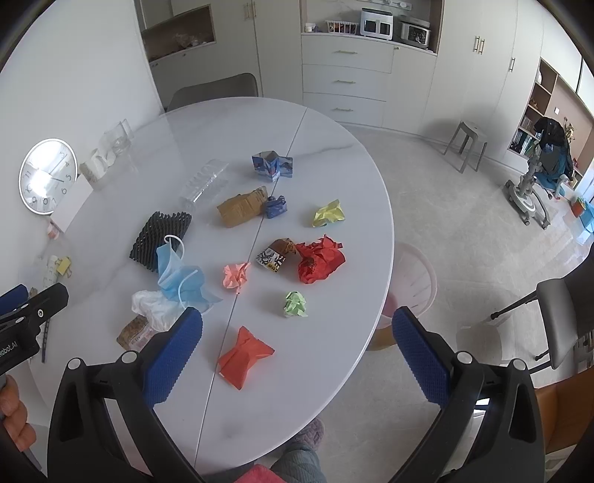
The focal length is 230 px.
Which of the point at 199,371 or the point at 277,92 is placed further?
the point at 277,92

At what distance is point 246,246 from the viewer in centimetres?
40.0

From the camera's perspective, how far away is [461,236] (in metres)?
1.288

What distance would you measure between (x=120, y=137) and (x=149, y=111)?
354 millimetres

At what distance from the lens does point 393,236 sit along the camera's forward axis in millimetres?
399

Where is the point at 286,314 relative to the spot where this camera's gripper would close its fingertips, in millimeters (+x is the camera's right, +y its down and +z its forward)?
(-14, 60, 185)

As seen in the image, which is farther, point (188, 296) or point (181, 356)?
point (188, 296)

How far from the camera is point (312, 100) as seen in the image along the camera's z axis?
6.225ft

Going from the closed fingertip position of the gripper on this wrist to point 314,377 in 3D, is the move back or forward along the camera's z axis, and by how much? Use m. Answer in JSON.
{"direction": "forward", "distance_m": 0.149}

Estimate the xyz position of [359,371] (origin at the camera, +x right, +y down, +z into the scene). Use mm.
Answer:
(291, 575, 909)

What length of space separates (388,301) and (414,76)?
6.453 feet

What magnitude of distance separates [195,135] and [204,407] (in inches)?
29.76

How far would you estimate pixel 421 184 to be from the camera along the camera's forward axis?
61.74 inches

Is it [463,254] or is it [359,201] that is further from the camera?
[463,254]

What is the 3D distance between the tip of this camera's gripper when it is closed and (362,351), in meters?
0.223

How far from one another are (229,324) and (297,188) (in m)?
0.303

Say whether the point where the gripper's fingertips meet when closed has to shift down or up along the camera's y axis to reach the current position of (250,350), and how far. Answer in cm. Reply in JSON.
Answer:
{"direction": "down", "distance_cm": 10.1}

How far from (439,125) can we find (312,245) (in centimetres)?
233.2

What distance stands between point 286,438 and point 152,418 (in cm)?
28.7

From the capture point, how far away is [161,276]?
30.9 centimetres

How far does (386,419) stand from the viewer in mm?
764

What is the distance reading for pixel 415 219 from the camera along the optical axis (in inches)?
54.25

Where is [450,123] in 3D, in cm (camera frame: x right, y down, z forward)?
(156.3, -123.4, 167.6)

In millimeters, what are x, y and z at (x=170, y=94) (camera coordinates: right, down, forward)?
(-1455, -1747, 1940)

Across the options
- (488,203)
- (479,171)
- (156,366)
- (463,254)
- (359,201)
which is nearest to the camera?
(156,366)

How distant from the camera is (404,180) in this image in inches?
62.51

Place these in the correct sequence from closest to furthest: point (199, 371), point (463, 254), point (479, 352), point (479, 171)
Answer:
point (199, 371)
point (479, 352)
point (463, 254)
point (479, 171)
